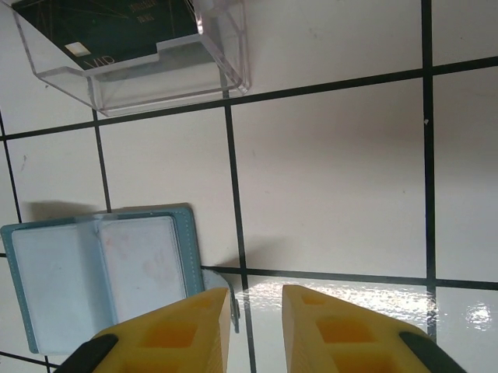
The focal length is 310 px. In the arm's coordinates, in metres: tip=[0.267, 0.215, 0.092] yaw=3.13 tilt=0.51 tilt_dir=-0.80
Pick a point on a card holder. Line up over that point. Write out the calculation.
Card holder: pixel (101, 273)
Spot straight below the gripper: (309, 236)
Error right in the image ≈ -0.148 m
Error up in the image ≈ -0.038 m
Image right, in the arm's axes = (cos(yaw), sin(yaw)) = (cos(3.13), sin(3.13)) = (-1.000, 0.012)
Image up, in the arm's axes = (-sin(yaw), cos(yaw)) = (-0.012, -1.000)
Move = error right × image right + error up × image up = -0.148 × (-1.000, 0.012) + (-0.038) × (-0.012, -1.000) = (0.148, 0.036) m
Goal = tip + move = (0.267, 0.215) + (0.148, 0.036) = (0.415, 0.251) m
Distance to move = √(0.148² + 0.036²) = 0.152 m
Lined up before the move (within 0.02 m)? 0.152 ≥ 0.02, so no
